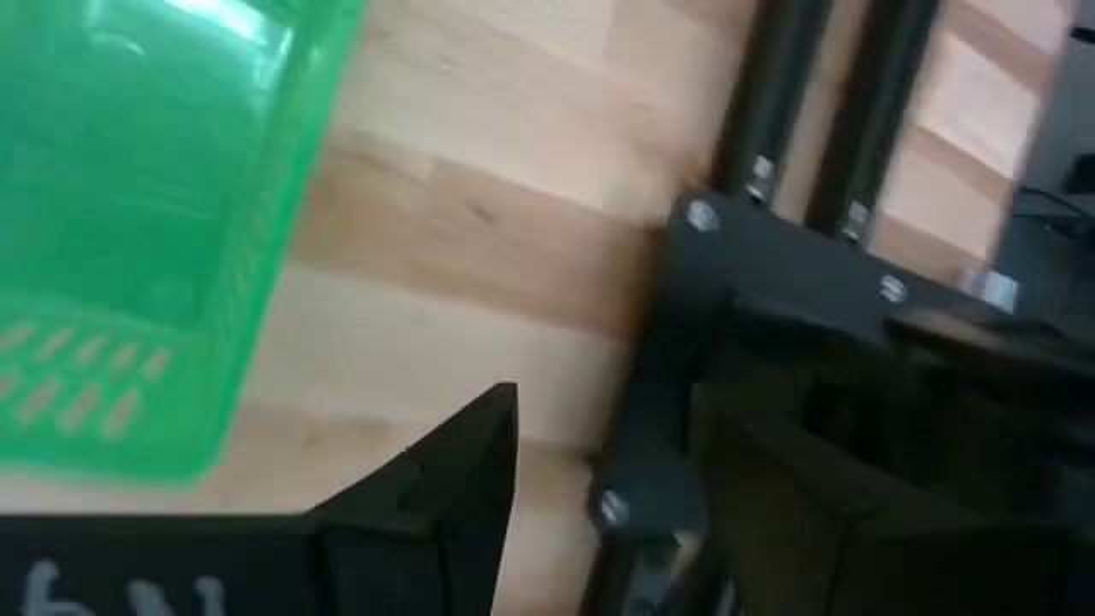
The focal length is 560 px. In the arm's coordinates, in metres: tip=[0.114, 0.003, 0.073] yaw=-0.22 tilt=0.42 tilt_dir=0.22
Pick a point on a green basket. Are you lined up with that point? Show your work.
Green basket: at (165, 93)
Spot straight below the gripper: (488, 322)
Offset right in the image ≈ -0.087 m
Offset up in the image ≈ 0.068 m
Image right, in the arm's axes = (cos(yaw), sin(yaw)) = (cos(-0.22), sin(-0.22)) = (0.976, -0.218)
Image up, in the arm's axes = (-sin(yaw), cos(yaw)) = (0.218, 0.976)
Move = offset right × image right + offset up × image up = -0.087 × (0.976, -0.218) + 0.068 × (0.218, 0.976) = (-0.070, 0.085) m
Goal = tip + move = (0.114, 0.003) + (-0.070, 0.085) = (0.044, 0.088) m
Length of the move = √((-0.070)² + 0.085²) = 0.110 m
Lined up (within 0.02 m)? 0.110 ≥ 0.02, so no
